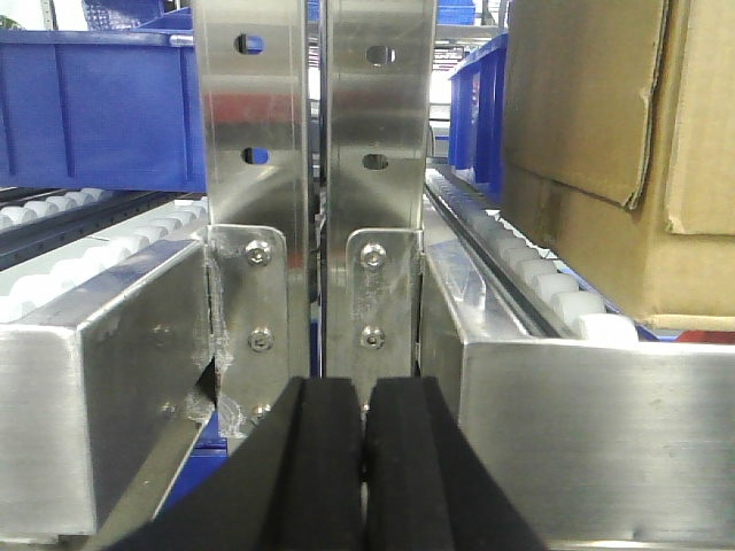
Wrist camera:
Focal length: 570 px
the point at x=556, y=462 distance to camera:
17.5 centimetres.
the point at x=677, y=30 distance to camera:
23.8 centimetres.
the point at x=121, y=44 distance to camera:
66.7 centimetres.
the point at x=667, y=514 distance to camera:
17.9 centimetres.
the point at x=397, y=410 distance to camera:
9.3 centimetres.
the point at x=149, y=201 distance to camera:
89.1 centimetres.
